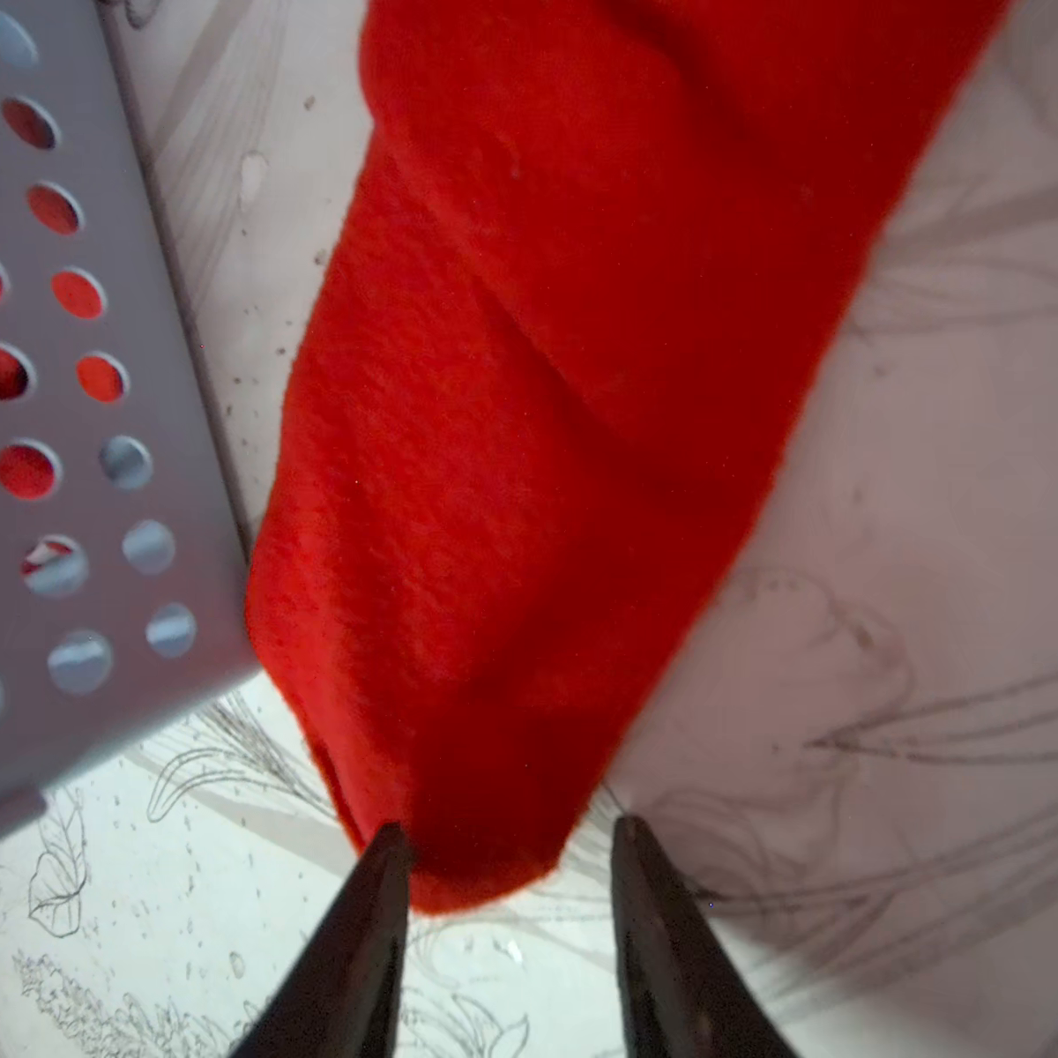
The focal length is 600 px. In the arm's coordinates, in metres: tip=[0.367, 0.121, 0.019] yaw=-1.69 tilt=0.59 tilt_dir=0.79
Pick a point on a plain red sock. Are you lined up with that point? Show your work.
Plain red sock: pixel (548, 412)
Where the gripper would land: (514, 857)
Error right in the picture ≈ 0.006 m
Error up in the picture ≈ 0.066 m
Picture right, in the arm's axes = (cos(yaw), sin(yaw)) = (cos(-1.69), sin(-1.69)) = (-0.119, -0.993)
Picture up, in the arm's axes = (-sin(yaw), cos(yaw)) = (0.993, -0.119)
Move = error right × picture right + error up × picture up = 0.006 × (-0.119, -0.993) + 0.066 × (0.993, -0.119) = (0.065, -0.014) m
Goal = tip + move = (0.367, 0.121) + (0.065, -0.014) = (0.432, 0.107) m
Distance to move = √(0.065² + (-0.014)²) = 0.066 m
Lined up (within 0.02 m)? 0.066 ≥ 0.02, so no
